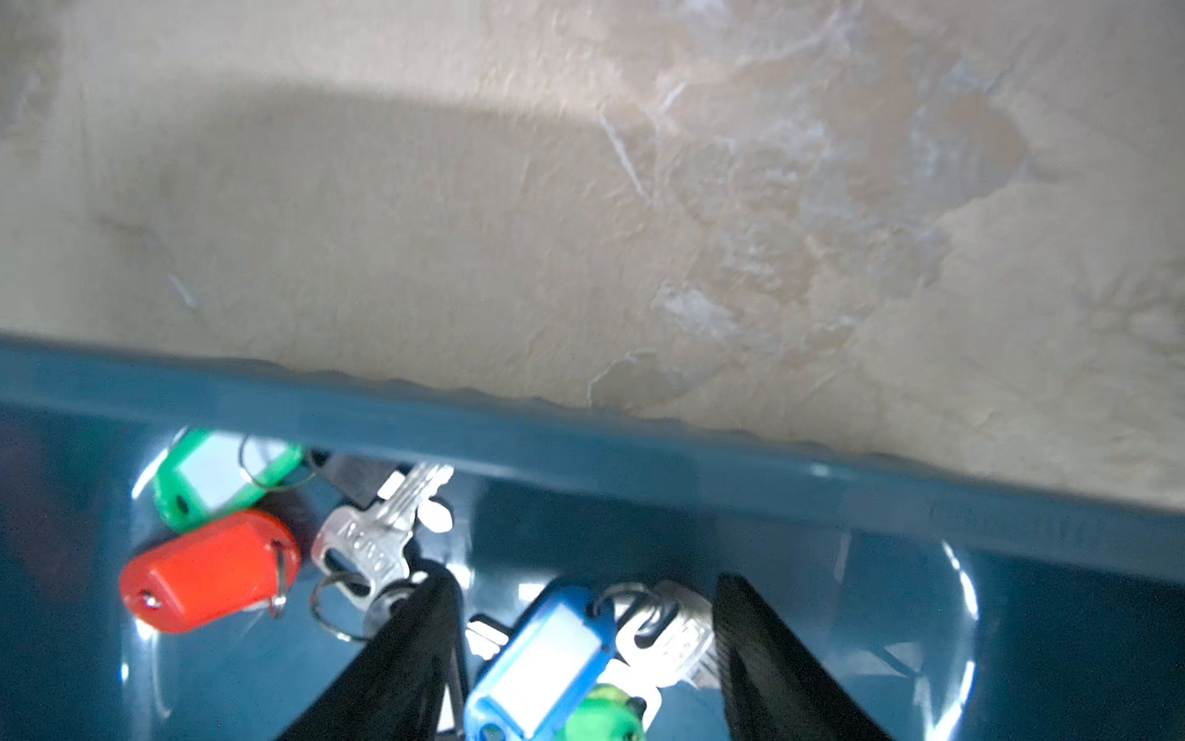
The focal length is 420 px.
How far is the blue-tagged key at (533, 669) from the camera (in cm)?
9.8
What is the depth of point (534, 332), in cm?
10.4
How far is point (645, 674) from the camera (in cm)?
10.7
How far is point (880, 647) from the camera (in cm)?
11.0
